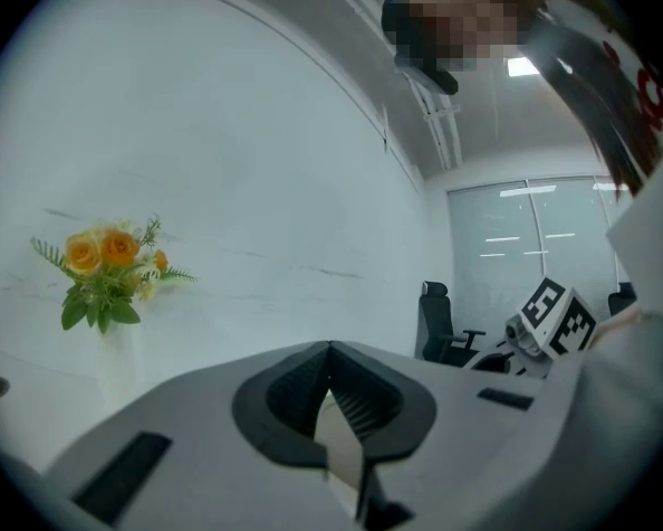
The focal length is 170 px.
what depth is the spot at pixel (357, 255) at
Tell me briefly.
The spot at pixel (357, 255) has a depth from the camera of 719 mm.
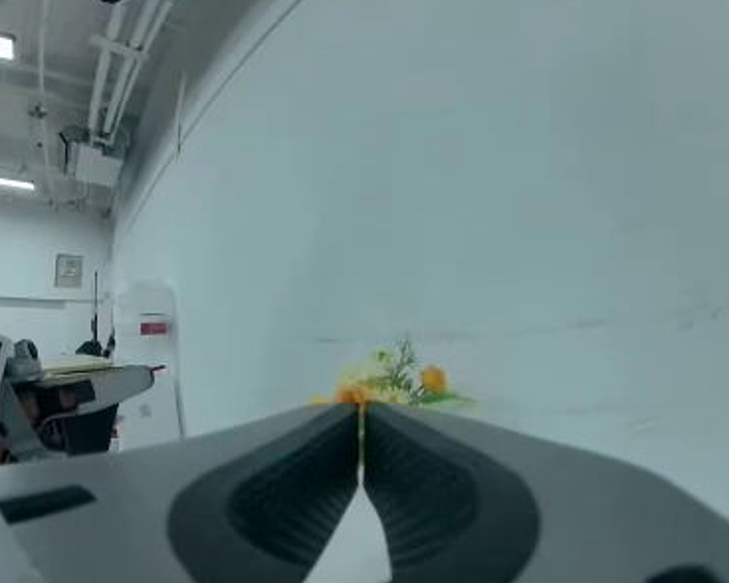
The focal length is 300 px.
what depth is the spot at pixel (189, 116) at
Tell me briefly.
The spot at pixel (189, 116) has a depth from the camera of 1293 mm.
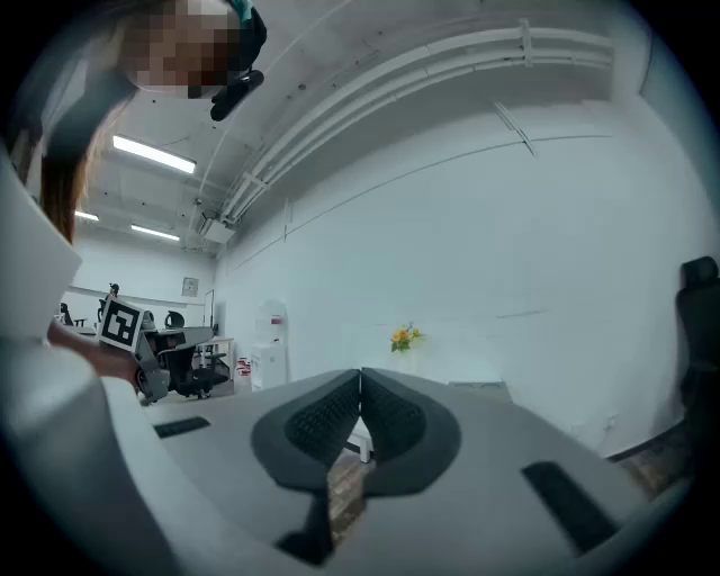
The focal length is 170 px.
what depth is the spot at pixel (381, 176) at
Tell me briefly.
The spot at pixel (381, 176) has a depth from the camera of 1222 mm.
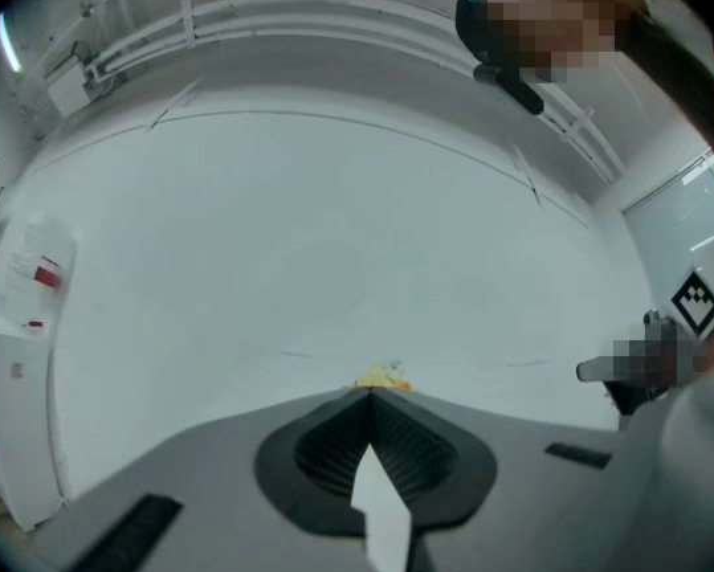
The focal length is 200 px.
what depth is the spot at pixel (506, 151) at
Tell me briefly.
The spot at pixel (506, 151) has a depth from the camera of 1114 mm.
